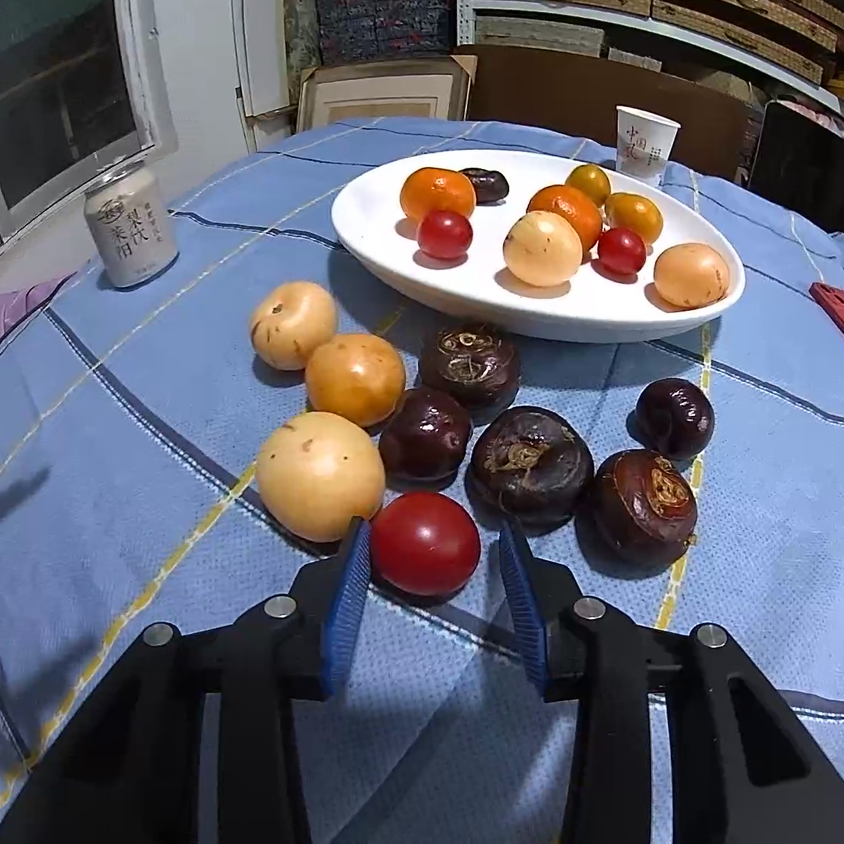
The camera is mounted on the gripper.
> If this photo were rotated 90 degrees counterclockwise, would the paper cup end up above or below the red cherry tomato at (x=426, y=543)?
Above
> To widen the gap between the paper cup and the red cherry tomato at (x=426, y=543) by moving only the paper cup, should it be shoved right or left in the image?
Right
> If you set aside whichever of the red cherry tomato at (x=426, y=543) and the paper cup is farther from the camera, is the red cherry tomato at (x=426, y=543) what remains?
Yes
> If the paper cup gets picked up only if it is not farther from the camera than the red cherry tomato at (x=426, y=543), does the paper cup get picked up?
No
